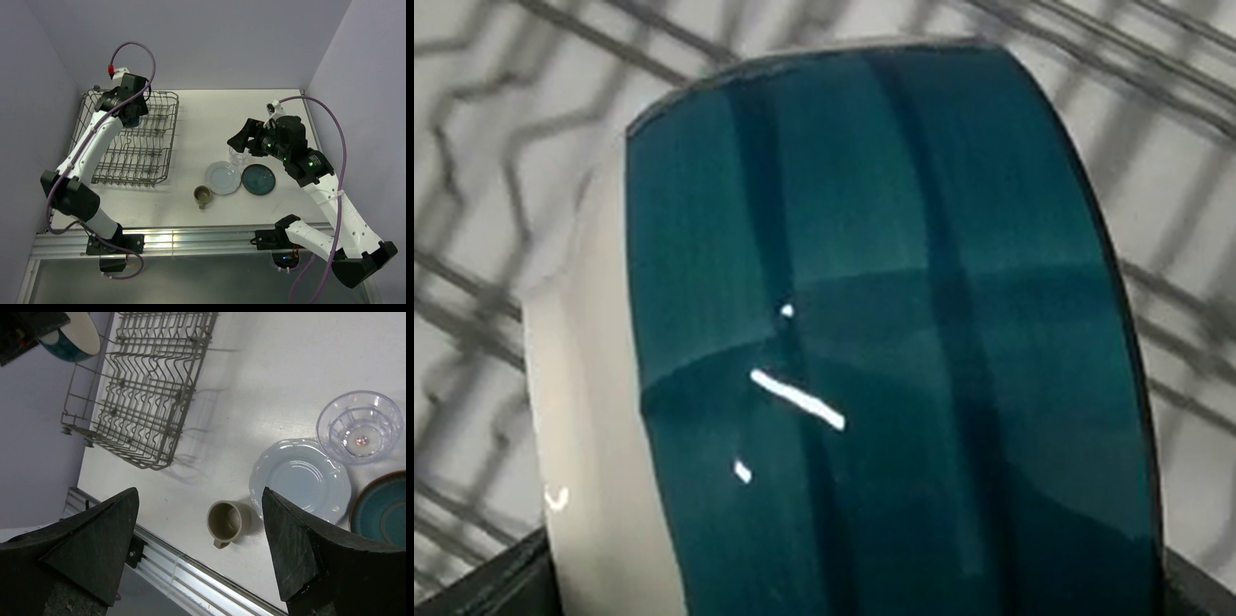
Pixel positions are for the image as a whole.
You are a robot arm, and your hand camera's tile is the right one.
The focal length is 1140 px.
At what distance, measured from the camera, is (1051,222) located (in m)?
0.11

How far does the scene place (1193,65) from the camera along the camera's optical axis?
0.40m

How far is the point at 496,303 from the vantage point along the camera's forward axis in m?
0.42

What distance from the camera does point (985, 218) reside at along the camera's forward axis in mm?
113

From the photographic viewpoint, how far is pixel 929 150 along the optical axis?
11.7cm

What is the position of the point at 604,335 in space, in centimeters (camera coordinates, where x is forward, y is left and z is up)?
(11.6, 2.2, -0.3)

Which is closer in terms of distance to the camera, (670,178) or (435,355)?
(670,178)

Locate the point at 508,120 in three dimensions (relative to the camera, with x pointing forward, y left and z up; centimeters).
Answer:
(43.1, 11.5, 6.7)

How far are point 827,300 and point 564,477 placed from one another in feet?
0.12

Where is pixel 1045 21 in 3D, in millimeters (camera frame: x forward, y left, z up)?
(405, -78, 99)

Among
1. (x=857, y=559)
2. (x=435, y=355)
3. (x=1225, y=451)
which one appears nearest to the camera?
(x=857, y=559)

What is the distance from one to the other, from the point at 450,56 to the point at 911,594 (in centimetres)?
38.1

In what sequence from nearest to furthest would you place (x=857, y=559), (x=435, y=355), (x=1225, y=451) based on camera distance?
(x=857, y=559), (x=1225, y=451), (x=435, y=355)

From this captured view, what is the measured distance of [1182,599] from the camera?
0.380 ft

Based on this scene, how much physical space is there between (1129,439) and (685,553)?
4.5cm

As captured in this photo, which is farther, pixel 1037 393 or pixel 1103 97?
pixel 1103 97

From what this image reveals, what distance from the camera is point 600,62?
16.88 inches

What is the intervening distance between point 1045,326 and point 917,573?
0.03 metres

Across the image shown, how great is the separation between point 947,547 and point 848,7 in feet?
1.11

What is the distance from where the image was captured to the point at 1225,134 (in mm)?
390

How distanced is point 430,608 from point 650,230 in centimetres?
4.4

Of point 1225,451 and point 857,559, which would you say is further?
point 1225,451

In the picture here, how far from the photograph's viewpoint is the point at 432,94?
17.20 inches
